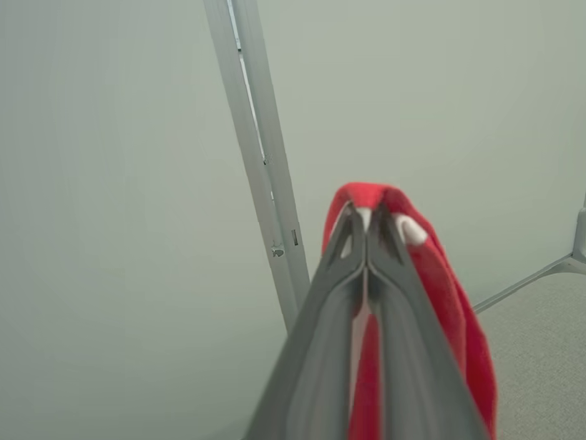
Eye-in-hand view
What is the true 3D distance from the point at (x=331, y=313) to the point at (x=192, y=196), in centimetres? 54.9 cm.
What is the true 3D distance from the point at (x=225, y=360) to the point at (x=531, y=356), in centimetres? 54.5 cm.
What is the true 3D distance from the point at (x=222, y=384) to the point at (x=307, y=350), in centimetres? 75.9 cm.
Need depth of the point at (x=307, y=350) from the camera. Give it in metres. 0.064 m.
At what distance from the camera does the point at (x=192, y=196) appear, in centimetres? 59.0 cm.
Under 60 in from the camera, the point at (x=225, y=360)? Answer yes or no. Yes.
